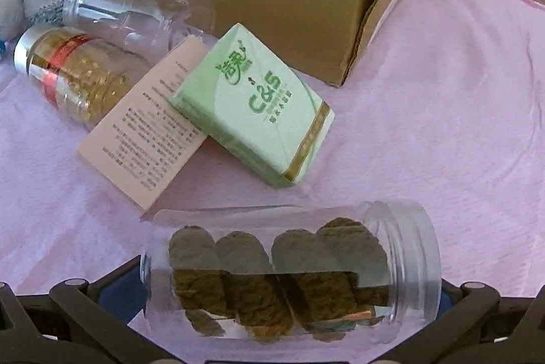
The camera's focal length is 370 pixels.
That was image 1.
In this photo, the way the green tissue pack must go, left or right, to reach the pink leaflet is left.
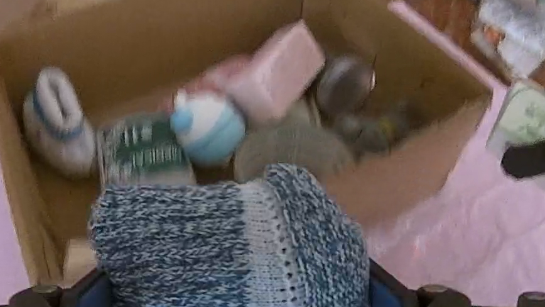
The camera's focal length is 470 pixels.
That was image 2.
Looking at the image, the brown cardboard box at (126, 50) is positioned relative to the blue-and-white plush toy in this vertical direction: up.
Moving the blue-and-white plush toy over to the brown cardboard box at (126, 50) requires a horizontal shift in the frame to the left.
